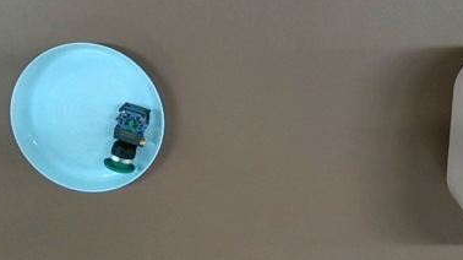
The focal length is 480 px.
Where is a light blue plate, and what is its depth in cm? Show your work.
Position in the image: (70, 92)
Edge pixels: (11, 117), (163, 117)
Size in pixels = 163 - 11 = 152 px
Actual size ≈ 18.4 cm
Depth = focal length * actual size / size in pixels = 480 * 18.4 / 152 = 58.1 cm
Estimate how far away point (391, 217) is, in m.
0.60
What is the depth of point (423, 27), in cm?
54.5
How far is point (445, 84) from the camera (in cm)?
56.0
